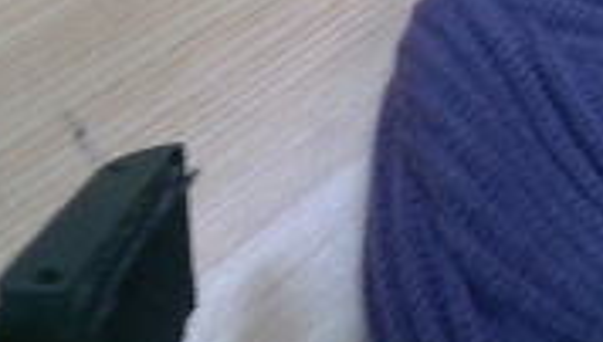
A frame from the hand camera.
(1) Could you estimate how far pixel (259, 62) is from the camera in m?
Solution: I'd estimate 0.165 m.
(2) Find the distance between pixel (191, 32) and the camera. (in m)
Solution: 0.169 m from the camera.
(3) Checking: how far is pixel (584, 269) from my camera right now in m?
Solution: Roughly 0.124 m from the viewpoint.
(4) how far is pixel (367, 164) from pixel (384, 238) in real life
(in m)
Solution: About 0.019 m apart.
